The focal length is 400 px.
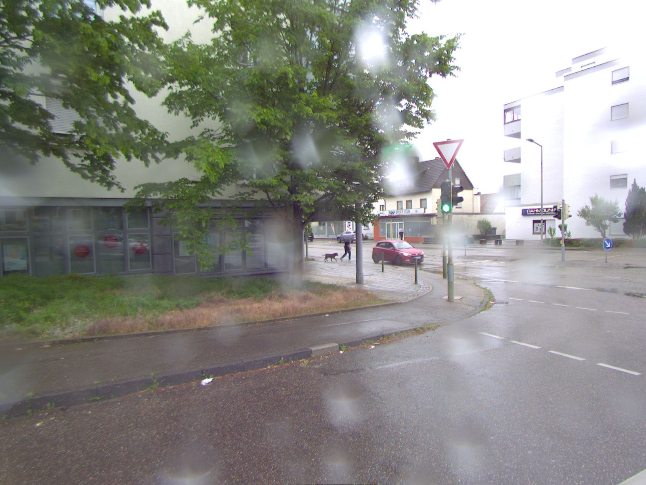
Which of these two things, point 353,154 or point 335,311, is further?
point 353,154

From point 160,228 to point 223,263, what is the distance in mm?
2126

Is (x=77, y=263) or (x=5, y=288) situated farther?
(x=77, y=263)

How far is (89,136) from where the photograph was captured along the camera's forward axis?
6.19 metres

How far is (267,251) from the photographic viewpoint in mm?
13550

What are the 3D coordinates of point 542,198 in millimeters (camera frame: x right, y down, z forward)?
(22639, -4367, 39955)

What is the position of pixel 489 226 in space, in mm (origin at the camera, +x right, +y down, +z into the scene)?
(20313, -1918, 47645)

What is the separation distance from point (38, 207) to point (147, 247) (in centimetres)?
266

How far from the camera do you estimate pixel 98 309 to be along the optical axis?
5.99m

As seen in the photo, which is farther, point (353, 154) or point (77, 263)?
point (77, 263)

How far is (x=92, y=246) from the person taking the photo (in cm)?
1075

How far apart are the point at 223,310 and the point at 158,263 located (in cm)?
530

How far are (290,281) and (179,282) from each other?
2.54 m

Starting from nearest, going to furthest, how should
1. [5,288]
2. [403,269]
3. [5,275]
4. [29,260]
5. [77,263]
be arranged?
[5,288], [5,275], [29,260], [77,263], [403,269]

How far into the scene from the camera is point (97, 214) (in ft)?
35.4

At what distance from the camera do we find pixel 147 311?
6266 millimetres

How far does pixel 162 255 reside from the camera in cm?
1150

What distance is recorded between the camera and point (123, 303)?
6606 mm

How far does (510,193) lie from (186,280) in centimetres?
4158

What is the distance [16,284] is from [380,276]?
11.7 metres

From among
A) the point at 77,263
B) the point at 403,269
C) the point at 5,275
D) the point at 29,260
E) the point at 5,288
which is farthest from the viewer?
the point at 403,269

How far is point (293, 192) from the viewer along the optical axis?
948cm

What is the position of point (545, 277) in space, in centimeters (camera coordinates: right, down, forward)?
(899, 136, 1563)
